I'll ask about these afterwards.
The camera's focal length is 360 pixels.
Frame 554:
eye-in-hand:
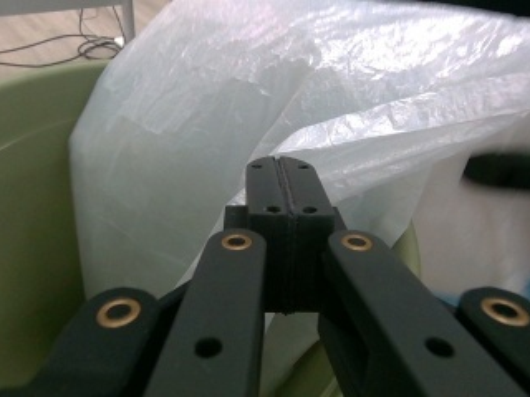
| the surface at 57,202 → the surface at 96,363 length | 7.8 inches |
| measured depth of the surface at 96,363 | 1.9 inches |
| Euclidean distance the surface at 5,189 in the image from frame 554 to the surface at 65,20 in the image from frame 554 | 94.2 inches |
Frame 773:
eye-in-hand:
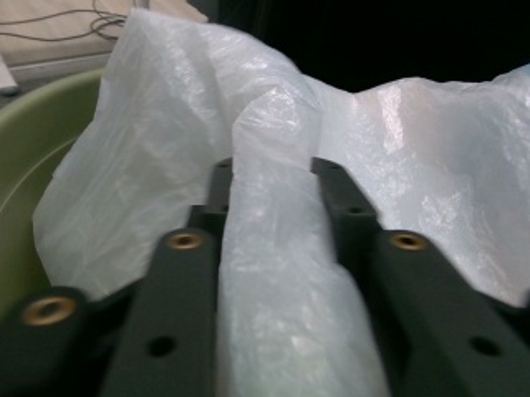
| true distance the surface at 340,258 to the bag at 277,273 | 0.6 inches |
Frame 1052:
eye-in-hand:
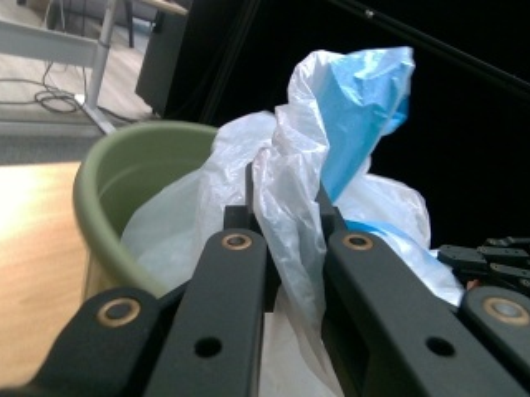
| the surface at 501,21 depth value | 38.7 inches |
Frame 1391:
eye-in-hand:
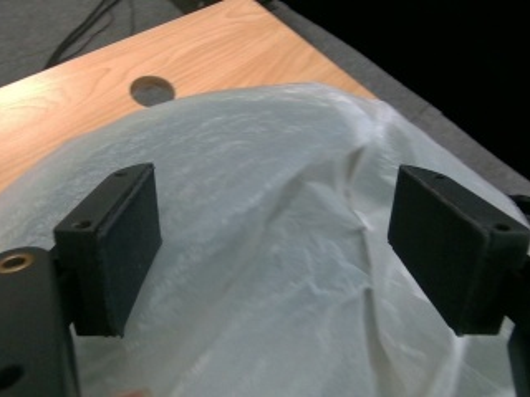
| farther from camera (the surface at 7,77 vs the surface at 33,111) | the surface at 7,77 |
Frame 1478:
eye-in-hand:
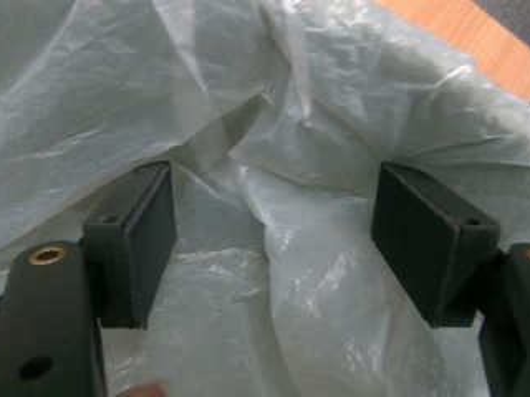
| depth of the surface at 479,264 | 3.0 inches |
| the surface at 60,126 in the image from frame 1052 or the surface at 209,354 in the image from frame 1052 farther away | the surface at 60,126 in the image from frame 1052 |
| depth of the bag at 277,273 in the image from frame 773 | 2.9 inches |
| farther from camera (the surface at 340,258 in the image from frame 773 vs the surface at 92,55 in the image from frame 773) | the surface at 92,55 in the image from frame 773 |
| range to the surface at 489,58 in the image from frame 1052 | 39.9 inches |
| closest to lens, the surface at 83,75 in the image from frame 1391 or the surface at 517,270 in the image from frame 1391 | the surface at 517,270 in the image from frame 1391 |
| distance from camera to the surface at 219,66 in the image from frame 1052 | 64.9 inches |
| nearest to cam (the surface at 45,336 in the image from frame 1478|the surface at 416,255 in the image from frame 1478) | the surface at 45,336 in the image from frame 1478 |
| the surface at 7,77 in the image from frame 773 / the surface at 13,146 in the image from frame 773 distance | 62.1 inches |
